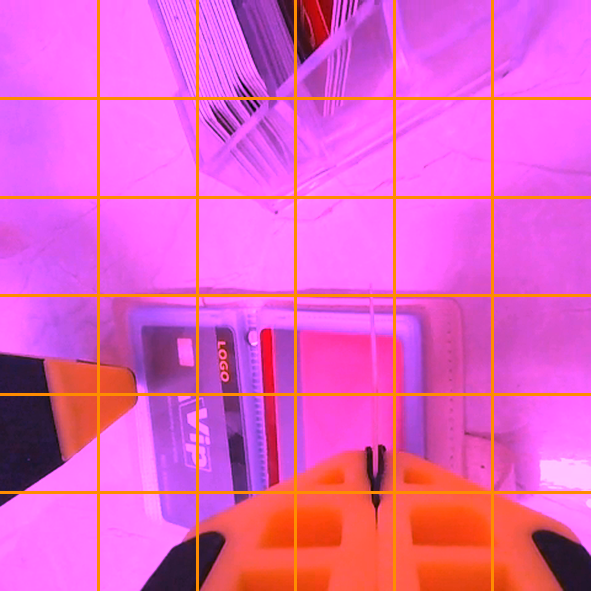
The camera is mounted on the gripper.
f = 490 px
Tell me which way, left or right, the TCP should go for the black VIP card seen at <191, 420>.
Compared with the jaws, the black VIP card seen at <191, 420> is off to the left.
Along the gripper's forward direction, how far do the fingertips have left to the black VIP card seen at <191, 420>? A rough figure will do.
For the fingertips to be even with the black VIP card seen at <191, 420>, the arm must advance 3 inches.
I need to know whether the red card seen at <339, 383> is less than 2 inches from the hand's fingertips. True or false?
False.
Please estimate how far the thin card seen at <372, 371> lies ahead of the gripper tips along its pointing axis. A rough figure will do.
In the pointing direction, the distance still to close between the jaws and the thin card seen at <372, 371> is 2 inches.
